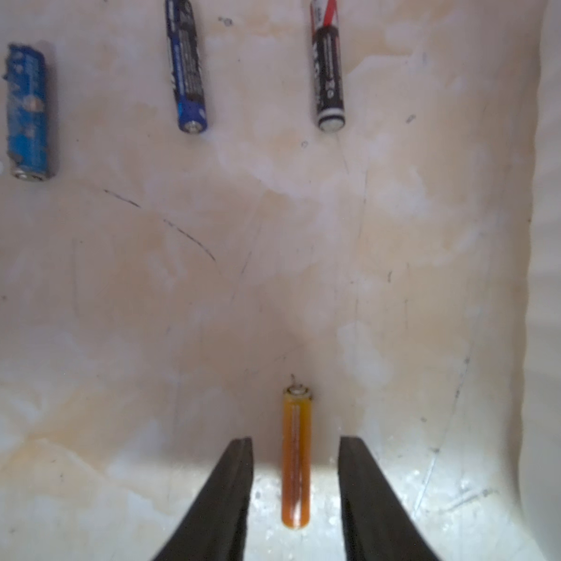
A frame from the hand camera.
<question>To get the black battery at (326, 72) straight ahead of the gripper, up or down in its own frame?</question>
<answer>up</answer>
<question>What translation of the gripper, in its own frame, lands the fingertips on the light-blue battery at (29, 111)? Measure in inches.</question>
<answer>left by 3.6 in, up by 3.4 in and forward by 2.3 in</answer>
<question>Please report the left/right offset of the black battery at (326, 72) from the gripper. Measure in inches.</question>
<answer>right by 0.5 in</answer>
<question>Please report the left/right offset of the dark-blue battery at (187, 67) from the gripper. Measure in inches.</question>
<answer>left by 1.5 in</answer>
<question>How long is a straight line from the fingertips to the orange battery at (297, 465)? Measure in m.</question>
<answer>0.018 m</answer>
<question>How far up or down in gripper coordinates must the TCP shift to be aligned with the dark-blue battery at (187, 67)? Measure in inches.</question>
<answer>up by 3.9 in</answer>
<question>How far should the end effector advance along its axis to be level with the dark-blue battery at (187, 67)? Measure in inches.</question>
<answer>2.7 in</answer>
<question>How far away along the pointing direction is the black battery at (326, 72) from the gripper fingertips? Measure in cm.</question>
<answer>6.9 cm</answer>
